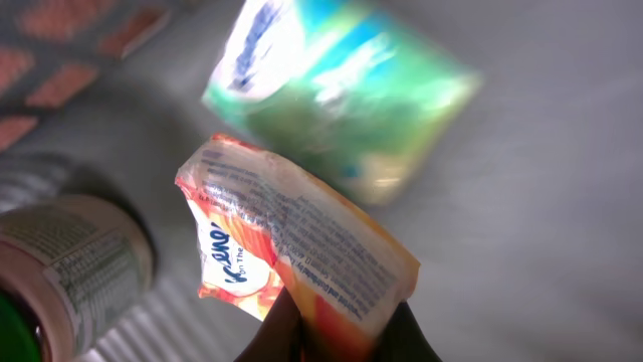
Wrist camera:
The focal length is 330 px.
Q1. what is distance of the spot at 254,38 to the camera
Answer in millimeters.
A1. 103 millimeters

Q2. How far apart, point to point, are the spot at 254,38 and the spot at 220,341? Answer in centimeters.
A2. 15.2 centimeters

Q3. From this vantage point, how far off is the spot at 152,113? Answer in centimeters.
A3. 14.1 centimeters

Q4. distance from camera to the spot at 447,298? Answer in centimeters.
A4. 14.7 centimeters

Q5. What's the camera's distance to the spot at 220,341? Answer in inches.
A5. 6.8 inches

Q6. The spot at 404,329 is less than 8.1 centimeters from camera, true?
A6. Yep

